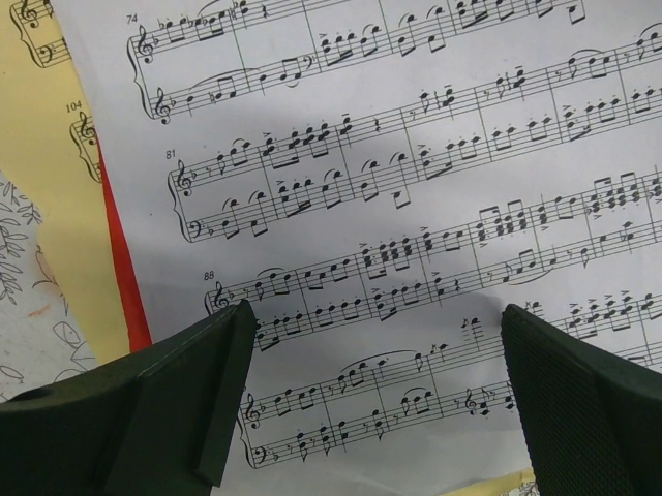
If someone accidentally deleted half the image and the yellow page at pixel (2,135) vanished, which half went, left or right?
Left.
Which would a vertical shutter slit moving right-to-left across the frame expose last, the white page at pixel (437,155) or the yellow page at pixel (2,135)?
The yellow page.
If this photo were rotated 360 degrees, which side would the white page at pixel (437,155) be on, right or left?
Right.
